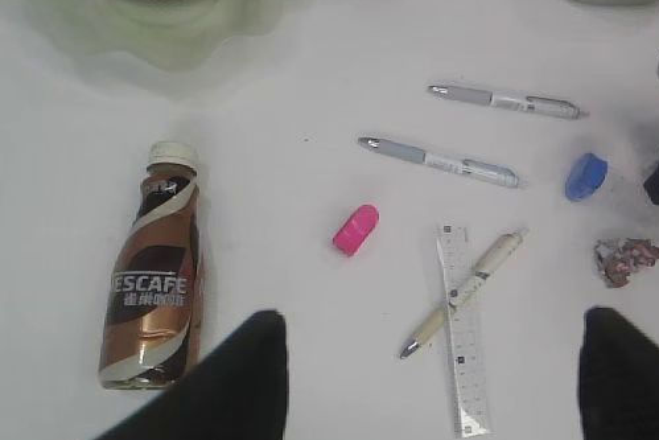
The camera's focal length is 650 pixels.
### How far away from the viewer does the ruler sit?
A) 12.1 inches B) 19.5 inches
B)

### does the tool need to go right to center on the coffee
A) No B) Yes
A)

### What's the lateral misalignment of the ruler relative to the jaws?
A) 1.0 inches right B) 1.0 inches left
A)

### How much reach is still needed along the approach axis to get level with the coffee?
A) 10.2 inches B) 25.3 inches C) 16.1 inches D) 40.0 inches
A)

